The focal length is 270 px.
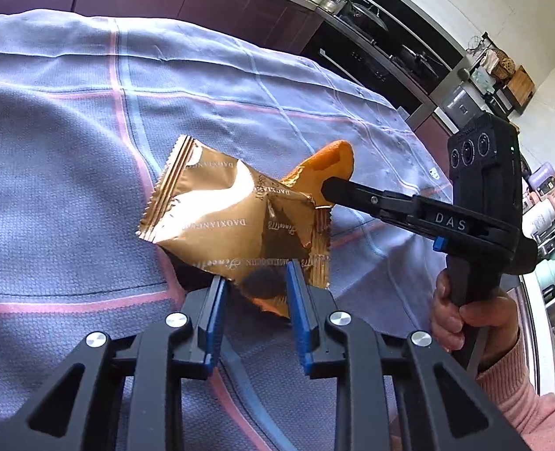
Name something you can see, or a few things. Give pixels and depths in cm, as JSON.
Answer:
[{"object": "lavender tablecloth", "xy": [36, 162], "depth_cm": 9.9}]

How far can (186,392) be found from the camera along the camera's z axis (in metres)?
0.10

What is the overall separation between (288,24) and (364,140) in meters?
1.23

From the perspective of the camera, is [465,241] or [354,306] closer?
[465,241]

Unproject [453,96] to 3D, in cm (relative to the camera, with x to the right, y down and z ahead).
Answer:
(110.7, -75.6, 126.7)

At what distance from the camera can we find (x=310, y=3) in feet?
3.61

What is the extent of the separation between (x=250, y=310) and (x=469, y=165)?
20.4 cm

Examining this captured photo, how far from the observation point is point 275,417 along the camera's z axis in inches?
4.27

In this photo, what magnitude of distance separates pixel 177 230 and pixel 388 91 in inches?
63.78

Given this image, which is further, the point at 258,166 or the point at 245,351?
the point at 258,166

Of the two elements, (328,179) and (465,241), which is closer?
(465,241)

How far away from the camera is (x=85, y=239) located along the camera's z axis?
0.335 ft

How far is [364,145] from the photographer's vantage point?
351 mm

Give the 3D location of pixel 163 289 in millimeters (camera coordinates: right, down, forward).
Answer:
(-52, 30, 115)

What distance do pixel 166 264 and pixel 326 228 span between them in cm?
9.5

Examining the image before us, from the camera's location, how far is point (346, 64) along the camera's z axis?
4.403ft

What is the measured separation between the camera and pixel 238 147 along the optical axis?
0.20 metres

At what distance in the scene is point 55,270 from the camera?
87mm
